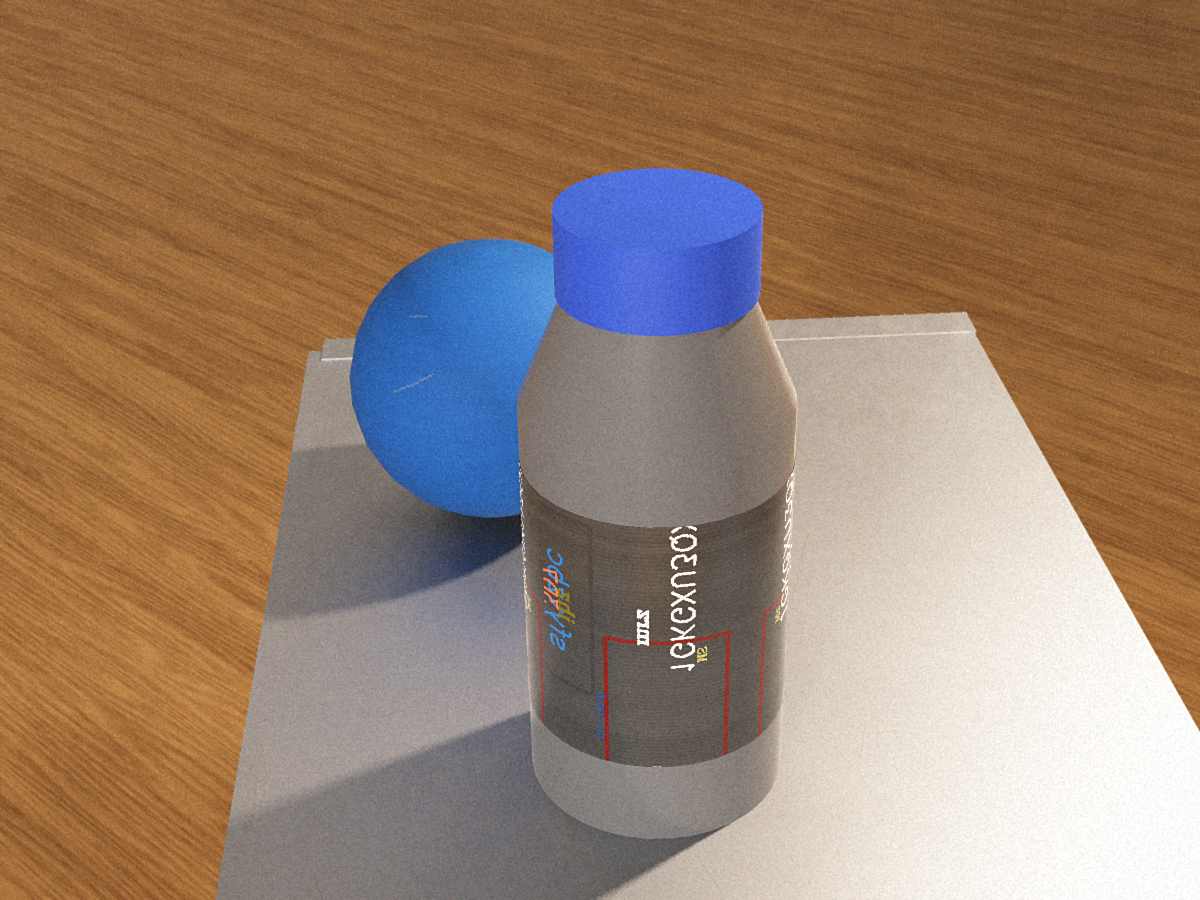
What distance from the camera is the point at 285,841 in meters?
0.282

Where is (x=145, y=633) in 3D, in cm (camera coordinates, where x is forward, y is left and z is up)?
(122.0, 31.7, -12.8)

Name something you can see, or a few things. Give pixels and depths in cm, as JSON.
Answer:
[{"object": "bottle", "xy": [656, 509], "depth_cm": 25.0}]

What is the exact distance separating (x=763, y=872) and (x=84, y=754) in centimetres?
91.5

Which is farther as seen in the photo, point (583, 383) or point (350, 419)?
point (350, 419)

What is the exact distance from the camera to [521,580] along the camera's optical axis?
0.345 meters

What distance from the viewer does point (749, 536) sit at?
0.844 feet

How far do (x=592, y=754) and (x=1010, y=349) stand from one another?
135.7 cm

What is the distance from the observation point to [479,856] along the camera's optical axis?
0.913ft

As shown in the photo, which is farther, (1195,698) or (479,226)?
(479,226)

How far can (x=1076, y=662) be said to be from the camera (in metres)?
0.319

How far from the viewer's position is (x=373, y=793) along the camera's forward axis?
292 mm

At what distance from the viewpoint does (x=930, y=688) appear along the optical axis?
0.314 meters

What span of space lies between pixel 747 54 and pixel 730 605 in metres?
2.141

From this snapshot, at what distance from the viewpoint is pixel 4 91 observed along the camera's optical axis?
2236 millimetres

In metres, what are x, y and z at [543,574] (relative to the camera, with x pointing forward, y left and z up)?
(0.266, 0.009, -0.019)

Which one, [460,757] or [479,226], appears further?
[479,226]

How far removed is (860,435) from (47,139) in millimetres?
1871
